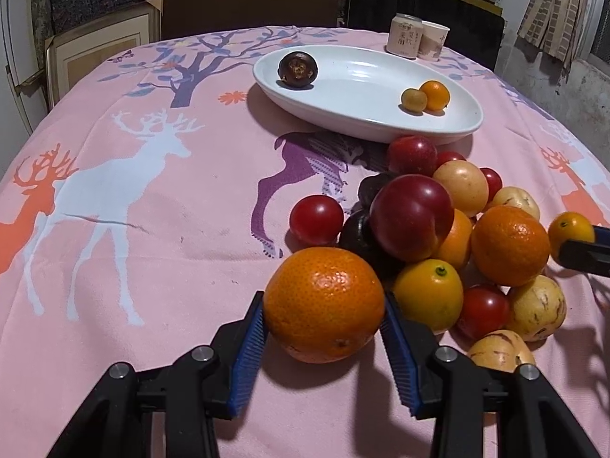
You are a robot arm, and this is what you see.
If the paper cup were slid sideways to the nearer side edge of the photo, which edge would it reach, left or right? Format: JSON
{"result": "right"}

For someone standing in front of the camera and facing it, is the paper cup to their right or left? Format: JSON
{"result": "left"}

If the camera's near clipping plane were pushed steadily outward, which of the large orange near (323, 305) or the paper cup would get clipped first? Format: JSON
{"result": "the large orange"}

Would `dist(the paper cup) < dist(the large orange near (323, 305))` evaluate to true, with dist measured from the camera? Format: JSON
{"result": "no"}

